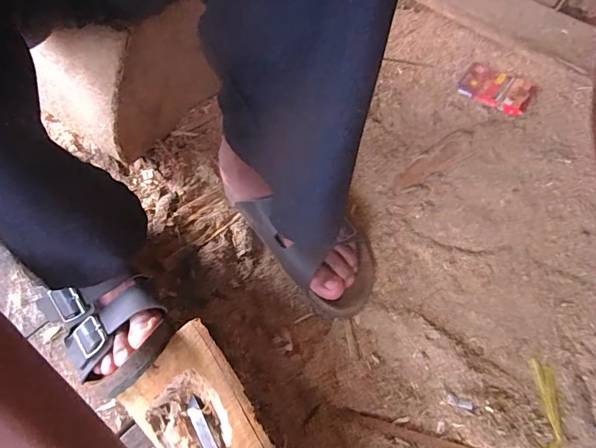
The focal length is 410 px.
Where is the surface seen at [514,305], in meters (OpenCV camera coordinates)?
(0.240, 0.092, 0.486)

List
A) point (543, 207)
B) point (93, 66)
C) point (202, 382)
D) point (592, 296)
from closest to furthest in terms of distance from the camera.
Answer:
point (202, 382), point (93, 66), point (592, 296), point (543, 207)

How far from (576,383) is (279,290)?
1.039ft

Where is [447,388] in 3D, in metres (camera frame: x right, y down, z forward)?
(0.147, 0.165, 0.420)

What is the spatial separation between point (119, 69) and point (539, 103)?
58.3cm

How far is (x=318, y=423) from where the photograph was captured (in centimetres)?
38.9

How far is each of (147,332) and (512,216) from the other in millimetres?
464

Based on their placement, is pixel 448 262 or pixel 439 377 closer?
pixel 439 377

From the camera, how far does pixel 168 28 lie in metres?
0.471

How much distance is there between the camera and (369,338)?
18.10 inches

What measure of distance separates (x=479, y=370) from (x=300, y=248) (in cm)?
21.9

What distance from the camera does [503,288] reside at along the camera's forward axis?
498 millimetres

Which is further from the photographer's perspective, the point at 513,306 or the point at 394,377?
the point at 513,306

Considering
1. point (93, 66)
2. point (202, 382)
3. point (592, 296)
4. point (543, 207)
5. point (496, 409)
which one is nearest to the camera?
point (202, 382)

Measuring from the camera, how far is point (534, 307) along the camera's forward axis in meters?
0.484

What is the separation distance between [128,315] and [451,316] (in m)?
0.347

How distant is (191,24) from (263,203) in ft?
0.782

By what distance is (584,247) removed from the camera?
544 millimetres

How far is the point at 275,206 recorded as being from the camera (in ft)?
1.158

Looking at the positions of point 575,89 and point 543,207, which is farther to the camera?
point 575,89

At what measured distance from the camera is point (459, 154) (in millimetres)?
591

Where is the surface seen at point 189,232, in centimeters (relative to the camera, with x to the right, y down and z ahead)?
(-14.0, 1.1, 51.2)

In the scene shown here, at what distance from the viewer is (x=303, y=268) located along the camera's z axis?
0.458 metres
